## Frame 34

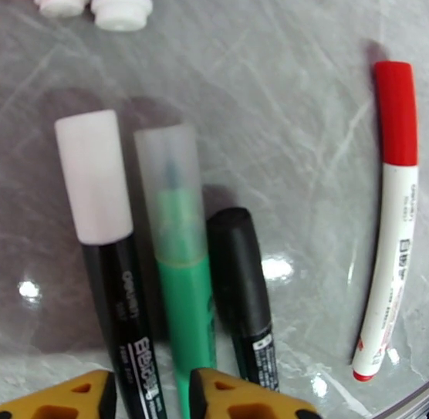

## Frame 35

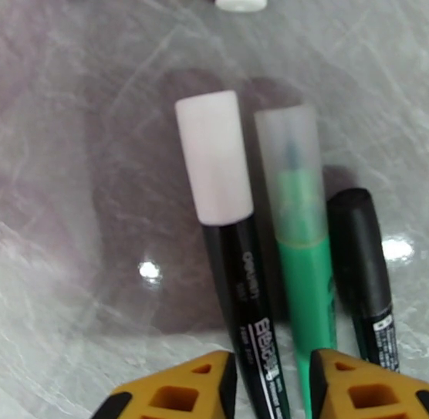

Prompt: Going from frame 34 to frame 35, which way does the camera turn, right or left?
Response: left

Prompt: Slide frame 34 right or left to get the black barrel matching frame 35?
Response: right

